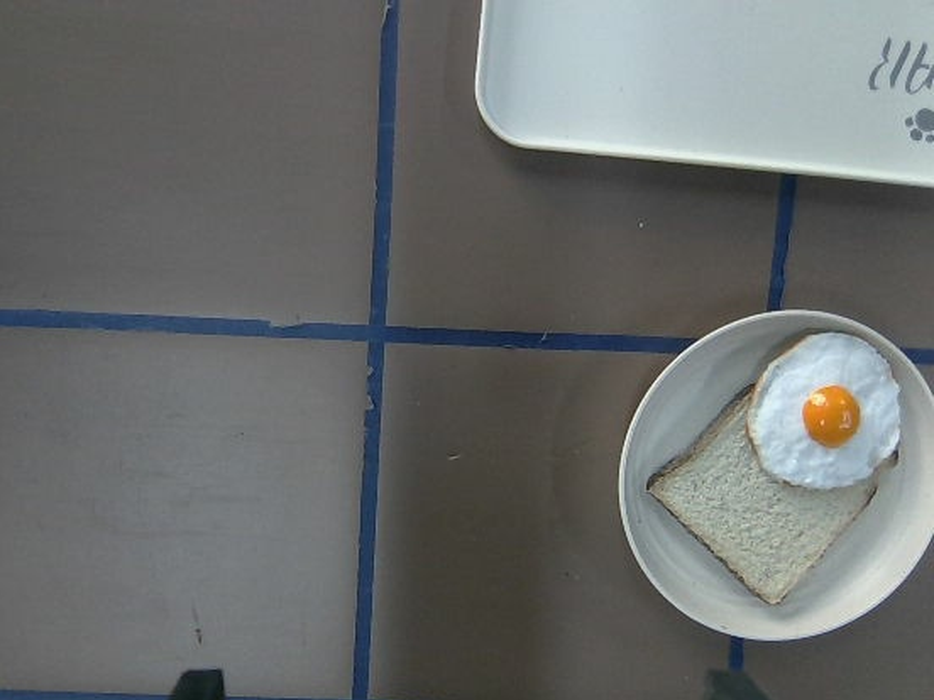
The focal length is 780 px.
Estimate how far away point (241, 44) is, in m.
0.454
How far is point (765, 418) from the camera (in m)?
0.463
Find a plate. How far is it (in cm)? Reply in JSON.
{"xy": [868, 562], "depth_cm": 48.9}
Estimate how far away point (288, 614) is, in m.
0.499
